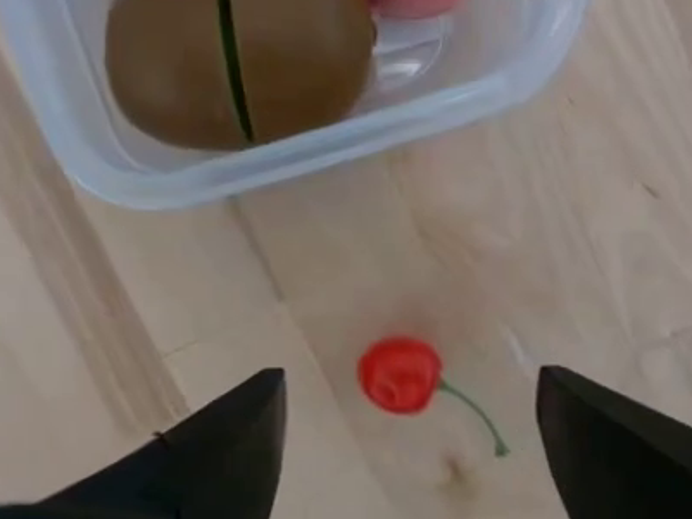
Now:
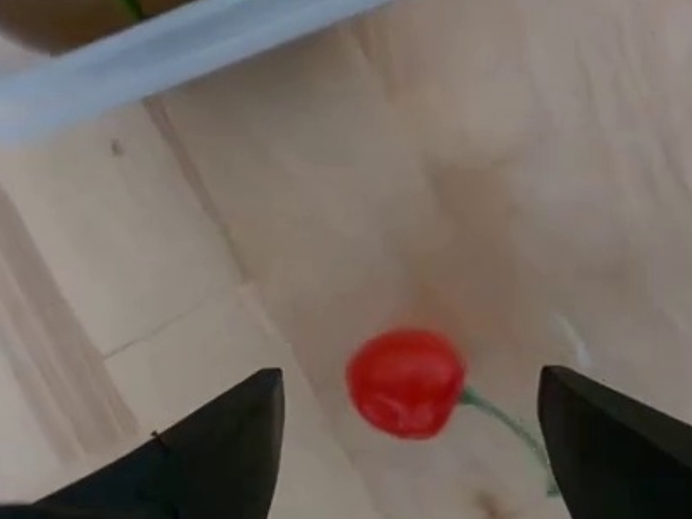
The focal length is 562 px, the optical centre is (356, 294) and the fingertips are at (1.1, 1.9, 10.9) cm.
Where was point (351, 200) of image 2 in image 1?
[363, 248]
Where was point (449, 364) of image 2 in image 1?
[431, 360]
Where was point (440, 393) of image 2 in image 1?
[424, 381]
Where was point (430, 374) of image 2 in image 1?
[418, 367]
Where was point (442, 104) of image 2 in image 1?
[434, 191]
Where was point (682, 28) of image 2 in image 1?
[587, 137]
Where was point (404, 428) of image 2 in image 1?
[397, 406]
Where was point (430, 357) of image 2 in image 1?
[418, 354]
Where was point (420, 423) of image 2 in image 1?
[408, 402]
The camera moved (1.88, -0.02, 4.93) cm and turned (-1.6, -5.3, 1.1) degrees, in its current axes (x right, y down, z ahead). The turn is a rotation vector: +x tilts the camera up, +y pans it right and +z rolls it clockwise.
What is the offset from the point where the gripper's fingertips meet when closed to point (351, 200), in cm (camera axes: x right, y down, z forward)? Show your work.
Same point in image 1: (363, 248)
Lens distortion: small
Corrected for the turn = (363, 248) rotated by (1.6, 5.3, -1.1) degrees = (414, 231)
Shift in x = 414 - 351 = 63 px
Pixels from centre = 414 - 356 = 58 px
Depth = (focal length * move right - pixels from centre * move ahead) / shift = (562 * 1.88 - 58 * 4.93) / 63 = (1056.56 - 285.94) / 63 = 770.62 / 63 = 12.2 cm
Right of the camera = (x - centre x) * depth / focal length = (351 - 356) * 12.2 / 562 = -0.1 cm
Down from the camera = (y - centre y) * depth / focal length = (200 - 294) * 12.2 / 562 = -2.0 cm
Offset = (right, down, depth) - fingertips = (-0.1, -2.0, 12.2) - (1.1, 1.9, 10.9) = (-1.2, -3.9, 1.3) cm
Between the fingers? no
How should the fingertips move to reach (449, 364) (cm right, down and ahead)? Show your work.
Same point in image 1: (431, 360)
Lens distortion: small
Corrected for the turn = (431, 360) rotated by (1.6, 5.3, -1.1) degrees = (486, 343)
Shift in x = 486 - 449 = 37 px
Pixels from centre = 486 - 356 = 130 px
Depth = (focal length * move right - pixels from centre * move ahead) / shift = (562 * 1.88 - 130 * 4.93) / 37 = (1056.56 - 640.9) / 37 = 415.66 / 37 = 11.2 cm
Right of the camera = (x - centre x) * depth / focal length = (449 - 356) * 11.2 / 562 = 1.9 cm
Down from the camera = (y - centre y) * depth / focal length = (364 - 294) * 11.2 / 562 = 1.4 cm
Offset = (right, down, depth) - fingertips = (1.9, 1.4, 11.2) - (1.1, 1.9, 10.9) = (0.8, -0.5, 0.3) cm
Between the fingers? maybe
